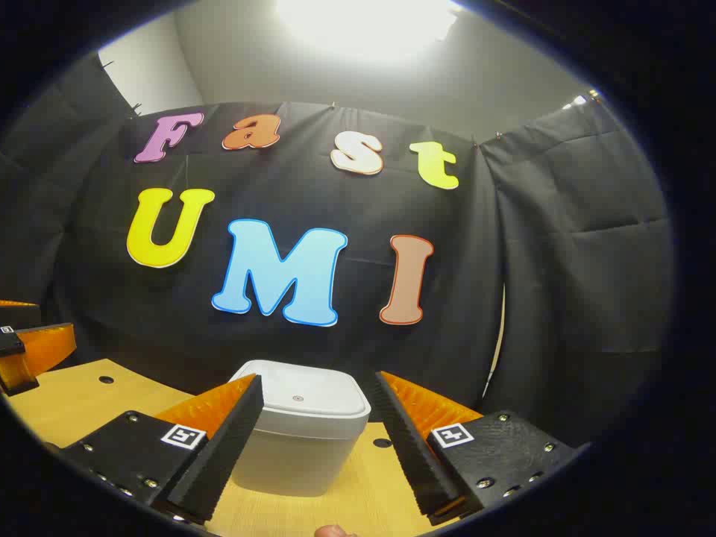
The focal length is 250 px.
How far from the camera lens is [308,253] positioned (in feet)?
2.04

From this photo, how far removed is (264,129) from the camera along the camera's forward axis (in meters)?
0.68

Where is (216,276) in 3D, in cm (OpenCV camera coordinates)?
(-38.5, 2.2, 57.0)

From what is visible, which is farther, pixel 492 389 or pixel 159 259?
pixel 492 389

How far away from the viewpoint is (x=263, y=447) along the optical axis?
209 millimetres

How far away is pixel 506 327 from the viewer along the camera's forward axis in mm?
647

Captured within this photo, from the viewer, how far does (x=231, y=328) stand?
22.18 inches

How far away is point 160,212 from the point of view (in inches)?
21.04

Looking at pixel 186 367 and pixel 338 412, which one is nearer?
pixel 338 412

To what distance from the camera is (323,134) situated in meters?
0.73

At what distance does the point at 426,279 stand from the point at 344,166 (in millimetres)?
483

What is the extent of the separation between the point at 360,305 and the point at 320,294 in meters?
0.12

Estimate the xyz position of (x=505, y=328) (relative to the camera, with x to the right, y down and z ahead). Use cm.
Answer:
(49.3, 21.1, 64.9)

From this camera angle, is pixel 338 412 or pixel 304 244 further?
pixel 304 244

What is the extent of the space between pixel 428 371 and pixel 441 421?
713 mm

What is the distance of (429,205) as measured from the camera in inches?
29.66

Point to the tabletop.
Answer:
(84, 403)

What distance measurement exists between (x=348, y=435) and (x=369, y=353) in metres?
0.43
